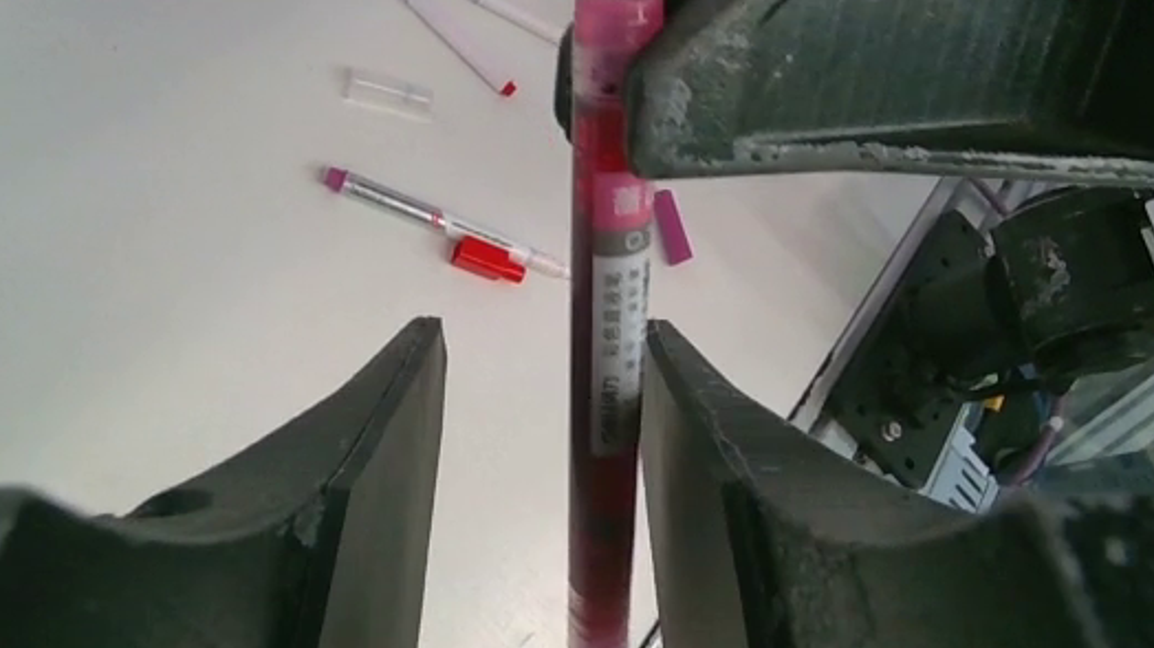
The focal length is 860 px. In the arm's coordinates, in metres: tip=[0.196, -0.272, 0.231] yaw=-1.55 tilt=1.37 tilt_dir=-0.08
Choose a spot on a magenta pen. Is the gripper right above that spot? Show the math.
Magenta pen: at (606, 366)
Going straight down, the gripper lands at: (533, 339)
Gap right in the picture ≈ -0.006 m, ignoring height (the point only appears right of the landing spot because of the viewpoint)
Gap up in the picture ≈ -0.016 m
Picture right, in the arm's axes = (cos(yaw), sin(yaw)) = (cos(-1.55), sin(-1.55)) = (0.021, -1.000)
Picture up, in the arm's axes = (-sin(yaw), cos(yaw)) = (1.000, 0.021)
Move = gap right × picture right + gap up × picture up = -0.006 × (0.021, -1.000) + (-0.016) × (1.000, 0.021) = (-0.016, 0.006) m
Goal = tip + move = (0.196, -0.272) + (-0.016, 0.006) = (0.180, -0.266) m
Length of the move = √((-0.016)² + 0.006²) = 0.017 m
Lined up (within 0.02 m)? 0.017 < 0.02, so yes
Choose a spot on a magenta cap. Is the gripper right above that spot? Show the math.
Magenta cap: at (672, 230)
Going straight down, the gripper lands at: (533, 339)
Gap right in the picture ≈ 0.181 m
Gap up in the picture ≈ 0.159 m
Picture right, in the arm's axes = (cos(yaw), sin(yaw)) = (cos(-1.55), sin(-1.55)) = (0.021, -1.000)
Picture up, in the arm's axes = (-sin(yaw), cos(yaw)) = (1.000, 0.021)
Move = gap right × picture right + gap up × picture up = 0.181 × (0.021, -1.000) + 0.159 × (1.000, 0.021) = (0.163, -0.178) m
Goal = tip + move = (0.196, -0.272) + (0.163, -0.178) = (0.359, -0.450) m
Length of the move = √(0.163² + (-0.178)²) = 0.241 m
Lined up (within 0.02 m)? 0.241 ≥ 0.02, so no
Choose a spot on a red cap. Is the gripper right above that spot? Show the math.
Red cap: at (490, 261)
Going straight down, the gripper lands at: (533, 339)
Gap right in the picture ≈ 0.074 m, ignoring height (the point only appears left of the landing spot because of the viewpoint)
Gap up in the picture ≈ 0.118 m
Picture right, in the arm's axes = (cos(yaw), sin(yaw)) = (cos(-1.55), sin(-1.55)) = (0.021, -1.000)
Picture up, in the arm's axes = (-sin(yaw), cos(yaw)) = (1.000, 0.021)
Move = gap right × picture right + gap up × picture up = 0.074 × (0.021, -1.000) + 0.118 × (1.000, 0.021) = (0.120, -0.072) m
Goal = tip + move = (0.196, -0.272) + (0.120, -0.072) = (0.316, -0.344) m
Length of the move = √(0.120² + (-0.072)²) = 0.140 m
Lined up (within 0.02 m)? 0.140 ≥ 0.02, so no
